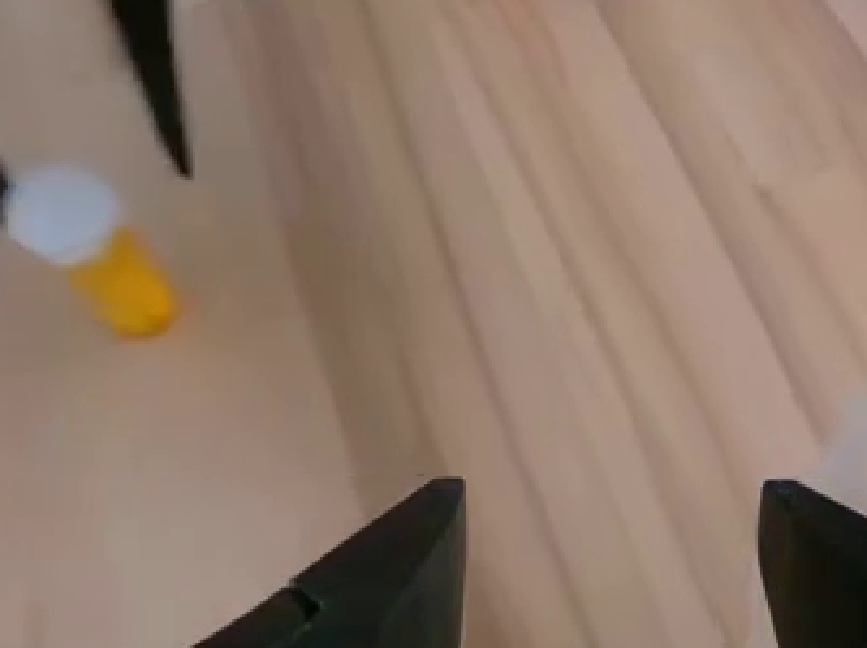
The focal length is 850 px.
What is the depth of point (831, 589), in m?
0.09
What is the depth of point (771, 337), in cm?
28.9
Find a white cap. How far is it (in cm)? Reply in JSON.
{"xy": [61, 201], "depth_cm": 22.1}
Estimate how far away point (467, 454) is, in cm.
26.6
